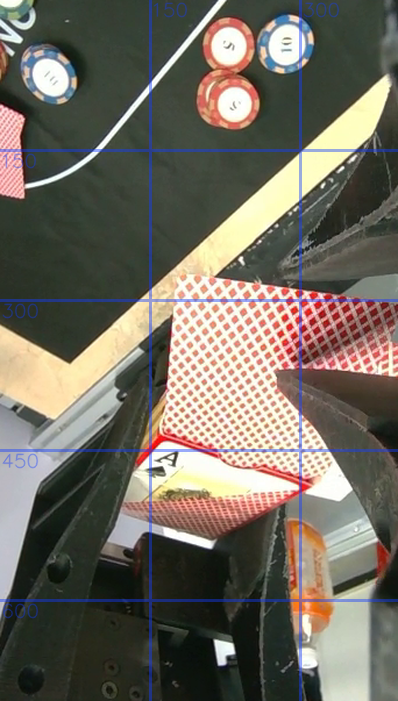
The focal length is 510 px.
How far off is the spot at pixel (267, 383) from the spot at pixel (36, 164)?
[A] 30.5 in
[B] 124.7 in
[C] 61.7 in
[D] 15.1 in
[D] 15.1 in
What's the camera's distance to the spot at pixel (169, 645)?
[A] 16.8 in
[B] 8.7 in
[B] 8.7 in
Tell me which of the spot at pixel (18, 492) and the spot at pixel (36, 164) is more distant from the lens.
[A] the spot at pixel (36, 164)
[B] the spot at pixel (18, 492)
[B] the spot at pixel (18, 492)
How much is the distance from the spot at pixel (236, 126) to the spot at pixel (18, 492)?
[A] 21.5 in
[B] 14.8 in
[A] 21.5 in
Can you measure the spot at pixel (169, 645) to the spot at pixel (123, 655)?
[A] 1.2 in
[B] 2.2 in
[A] 1.2 in
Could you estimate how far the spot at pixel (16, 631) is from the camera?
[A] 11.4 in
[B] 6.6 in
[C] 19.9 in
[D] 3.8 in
[B] 6.6 in
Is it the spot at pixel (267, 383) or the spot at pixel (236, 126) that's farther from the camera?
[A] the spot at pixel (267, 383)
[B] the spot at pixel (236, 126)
[B] the spot at pixel (236, 126)
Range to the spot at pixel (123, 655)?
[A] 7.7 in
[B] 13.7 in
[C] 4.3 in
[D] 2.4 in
[A] 7.7 in
